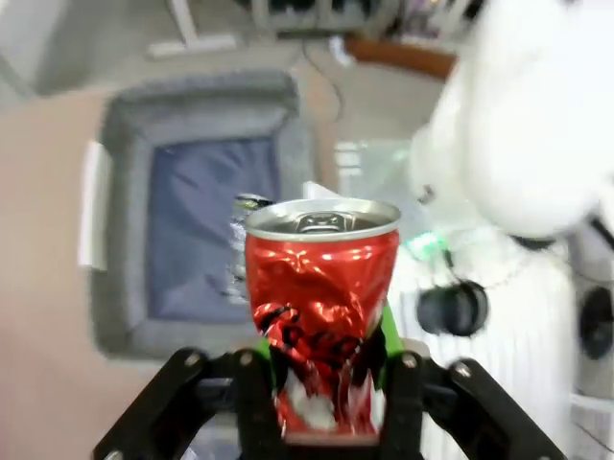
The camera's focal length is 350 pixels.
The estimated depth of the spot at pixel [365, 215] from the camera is 5.7 inches.
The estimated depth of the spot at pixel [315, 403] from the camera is 4.7 inches.
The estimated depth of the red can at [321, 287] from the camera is 4.2 inches.
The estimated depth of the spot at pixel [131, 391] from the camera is 12.5 inches.
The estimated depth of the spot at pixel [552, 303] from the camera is 18.5 inches.
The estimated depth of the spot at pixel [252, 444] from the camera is 3.0 inches.
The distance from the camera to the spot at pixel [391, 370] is 4.1 inches.
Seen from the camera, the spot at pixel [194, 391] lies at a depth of 4.0 inches.
